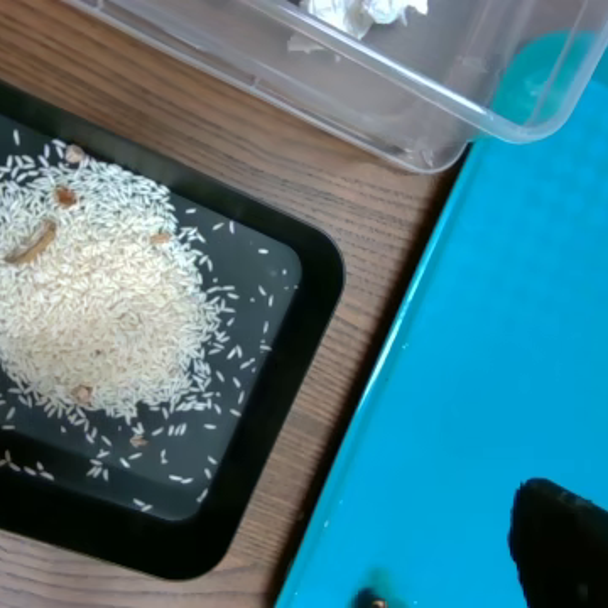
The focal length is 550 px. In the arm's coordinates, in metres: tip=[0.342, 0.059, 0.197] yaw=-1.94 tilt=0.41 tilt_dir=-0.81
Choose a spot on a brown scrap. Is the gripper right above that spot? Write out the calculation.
Brown scrap: pixel (22, 255)
Going straight down, the gripper lands at: (182, 335)
Offset right in the image ≈ -0.078 m
Offset up in the image ≈ 0.041 m
Image right, in the arm's axes = (cos(yaw), sin(yaw)) = (cos(-1.94), sin(-1.94)) = (-0.361, -0.933)
Image up, in the arm's axes = (-sin(yaw), cos(yaw)) = (0.933, -0.361)
Move = offset right · image right + offset up · image up = -0.078 · (-0.361, -0.933) + 0.041 · (0.933, -0.361) = (0.066, 0.058) m
Target = tip + move = (0.342, 0.059) + (0.066, 0.058) = (0.408, 0.117) m
Distance to move = √(0.066² + 0.058²) = 0.088 m
Lined up (within 0.02 m)? 0.088 ≥ 0.02, so no
